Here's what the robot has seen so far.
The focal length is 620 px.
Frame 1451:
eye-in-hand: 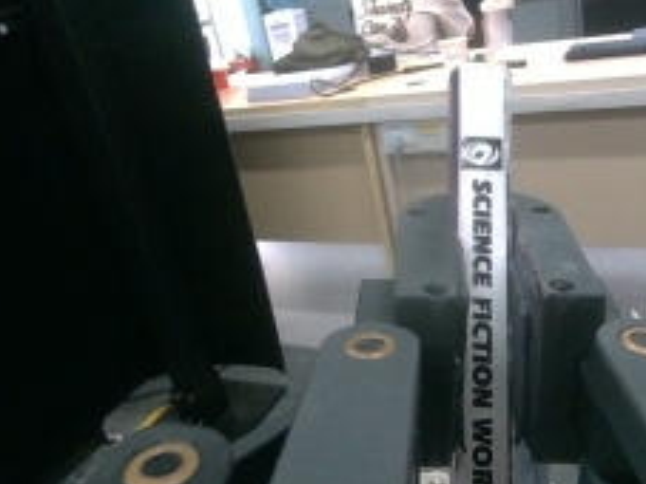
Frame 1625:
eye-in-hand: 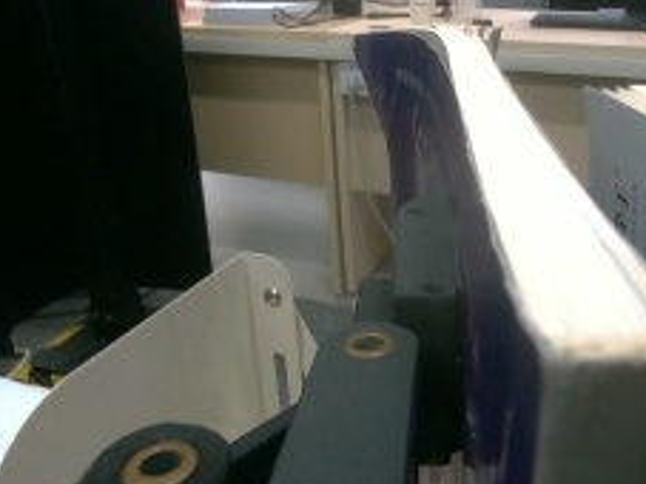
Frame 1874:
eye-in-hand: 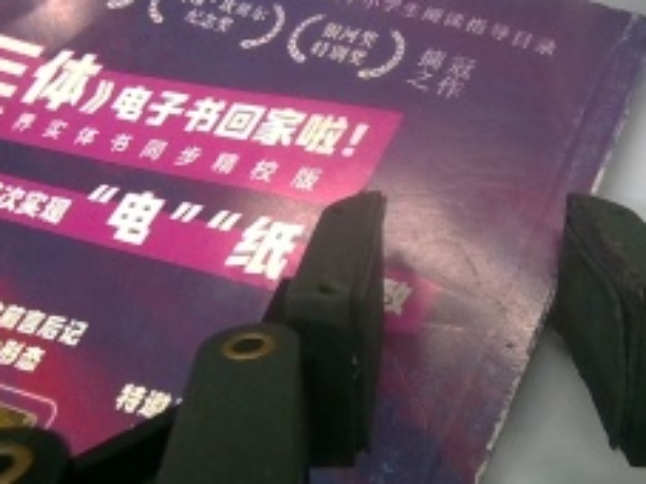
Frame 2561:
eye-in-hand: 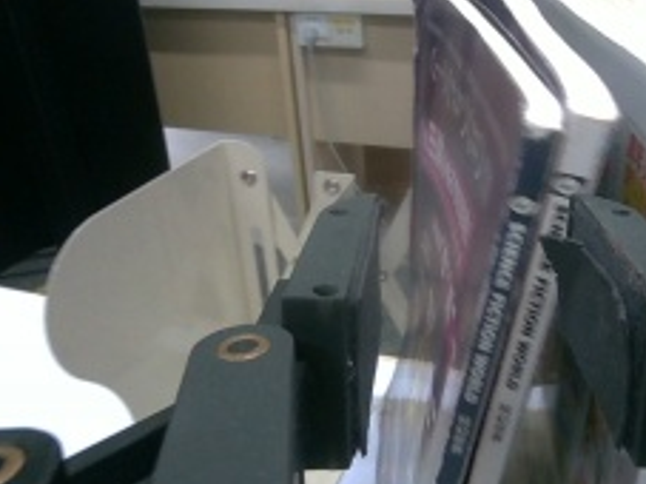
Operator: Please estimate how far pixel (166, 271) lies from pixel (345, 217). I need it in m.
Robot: ~0.25 m.
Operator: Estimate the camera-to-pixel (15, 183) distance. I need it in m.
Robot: ~1.59 m.
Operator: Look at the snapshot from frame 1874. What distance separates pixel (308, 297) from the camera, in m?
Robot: ~0.07 m.
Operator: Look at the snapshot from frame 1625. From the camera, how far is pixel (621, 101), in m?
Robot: ~0.17 m.
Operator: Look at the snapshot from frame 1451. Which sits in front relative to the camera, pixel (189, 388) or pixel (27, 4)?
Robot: Pixel (27, 4).
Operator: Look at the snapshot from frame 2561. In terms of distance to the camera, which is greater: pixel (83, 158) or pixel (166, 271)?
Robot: Pixel (83, 158).
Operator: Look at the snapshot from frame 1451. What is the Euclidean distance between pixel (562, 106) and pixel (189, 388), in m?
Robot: ~1.12 m.
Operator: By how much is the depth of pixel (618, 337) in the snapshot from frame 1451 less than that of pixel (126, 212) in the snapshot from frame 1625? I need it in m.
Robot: 1.43 m.
